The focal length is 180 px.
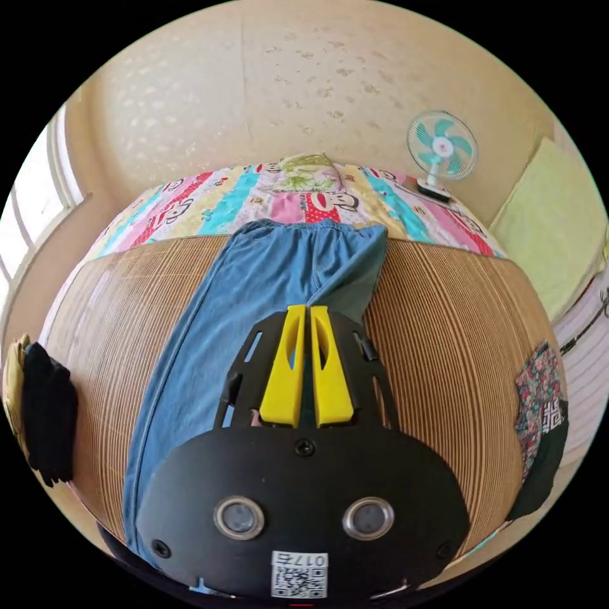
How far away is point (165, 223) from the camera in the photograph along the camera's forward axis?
542 mm

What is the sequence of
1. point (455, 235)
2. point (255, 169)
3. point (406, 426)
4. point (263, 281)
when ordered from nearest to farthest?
1. point (406, 426)
2. point (263, 281)
3. point (455, 235)
4. point (255, 169)

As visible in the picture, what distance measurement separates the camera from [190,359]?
0.816 feet

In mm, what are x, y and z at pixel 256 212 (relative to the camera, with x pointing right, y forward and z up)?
(-164, 539, 336)

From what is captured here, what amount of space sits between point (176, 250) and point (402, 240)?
691 millimetres

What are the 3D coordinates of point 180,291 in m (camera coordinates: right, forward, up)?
(-0.298, 0.366, 0.048)

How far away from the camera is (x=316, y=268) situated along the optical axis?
1.113 feet

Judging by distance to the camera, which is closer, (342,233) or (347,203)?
(342,233)

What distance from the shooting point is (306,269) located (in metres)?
0.338

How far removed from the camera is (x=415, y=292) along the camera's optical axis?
1.189 feet

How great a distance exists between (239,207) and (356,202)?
0.441m

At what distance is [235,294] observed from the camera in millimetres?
307

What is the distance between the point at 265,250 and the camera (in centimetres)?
36.2

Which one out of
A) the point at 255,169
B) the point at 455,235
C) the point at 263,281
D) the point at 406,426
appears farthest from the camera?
the point at 255,169

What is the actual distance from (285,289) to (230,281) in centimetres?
10.9

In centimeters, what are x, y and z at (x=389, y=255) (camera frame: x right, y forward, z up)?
(21.9, 42.3, 14.5)

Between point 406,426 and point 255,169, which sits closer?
point 406,426

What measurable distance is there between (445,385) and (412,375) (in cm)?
7.8

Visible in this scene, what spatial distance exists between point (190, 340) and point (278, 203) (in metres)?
0.543

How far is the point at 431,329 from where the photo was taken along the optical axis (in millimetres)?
315

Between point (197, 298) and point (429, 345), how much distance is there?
0.457 meters

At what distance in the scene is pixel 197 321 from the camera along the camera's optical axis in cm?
27.7
